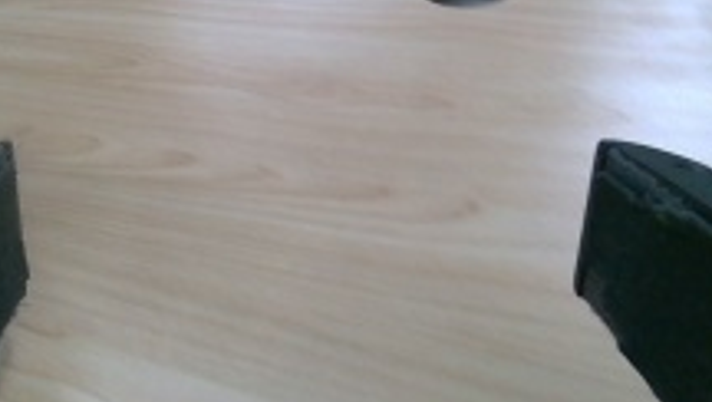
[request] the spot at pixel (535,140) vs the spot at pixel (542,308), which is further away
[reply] The spot at pixel (535,140).
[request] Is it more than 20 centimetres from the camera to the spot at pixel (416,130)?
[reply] Yes.
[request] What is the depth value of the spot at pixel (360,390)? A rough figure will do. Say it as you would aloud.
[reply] Twenty-two centimetres.
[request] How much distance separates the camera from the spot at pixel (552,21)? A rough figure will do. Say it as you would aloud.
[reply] Thirty-five centimetres.
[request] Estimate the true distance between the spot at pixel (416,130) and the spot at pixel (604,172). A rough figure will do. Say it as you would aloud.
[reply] Twenty-one centimetres.
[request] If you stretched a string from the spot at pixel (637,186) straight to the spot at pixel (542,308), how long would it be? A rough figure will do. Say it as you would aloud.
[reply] Fifteen centimetres.
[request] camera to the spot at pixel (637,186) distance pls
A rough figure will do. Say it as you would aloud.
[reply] Nine centimetres.
